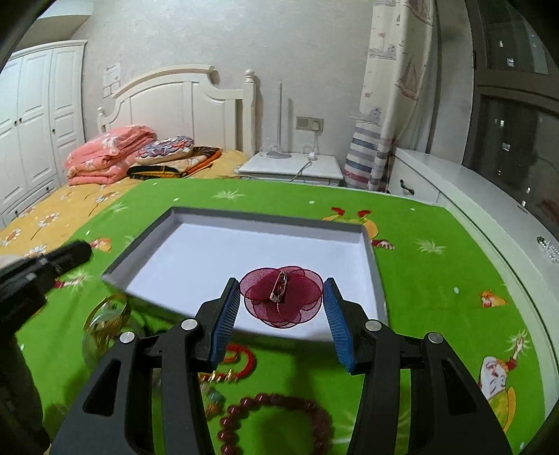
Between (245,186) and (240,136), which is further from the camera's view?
(240,136)

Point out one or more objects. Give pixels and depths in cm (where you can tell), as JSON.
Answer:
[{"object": "maroon mesh flower brooch", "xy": [283, 298]}, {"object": "green cloth", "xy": [436, 280], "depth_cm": 22.7}, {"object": "white tray", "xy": [196, 213], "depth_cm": 30.7}, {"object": "bed", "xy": [52, 213]}, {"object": "red cord bracelet", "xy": [246, 356]}, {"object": "white cabinet", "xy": [489, 209]}]

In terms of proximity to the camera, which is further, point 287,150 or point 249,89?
point 287,150

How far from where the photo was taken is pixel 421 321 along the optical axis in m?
0.179

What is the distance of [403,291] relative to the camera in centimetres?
21.7

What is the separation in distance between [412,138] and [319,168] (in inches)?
19.77

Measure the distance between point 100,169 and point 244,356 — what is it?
145.5 cm

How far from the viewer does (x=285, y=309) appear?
0.107 metres

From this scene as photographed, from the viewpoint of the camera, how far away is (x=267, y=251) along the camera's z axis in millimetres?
271

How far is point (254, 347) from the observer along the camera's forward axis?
6.54 inches

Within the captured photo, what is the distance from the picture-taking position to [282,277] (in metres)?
0.121

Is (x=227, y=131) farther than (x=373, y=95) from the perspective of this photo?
Yes

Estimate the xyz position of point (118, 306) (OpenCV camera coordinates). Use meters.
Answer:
(-0.183, 0.084, 0.180)

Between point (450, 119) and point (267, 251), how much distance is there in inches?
39.61

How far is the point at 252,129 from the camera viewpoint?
1.266 m

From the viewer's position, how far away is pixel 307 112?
119.1cm

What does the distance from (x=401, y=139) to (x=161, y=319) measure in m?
0.958

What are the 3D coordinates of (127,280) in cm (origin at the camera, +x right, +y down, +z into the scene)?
(-18.8, 6.0, 21.0)
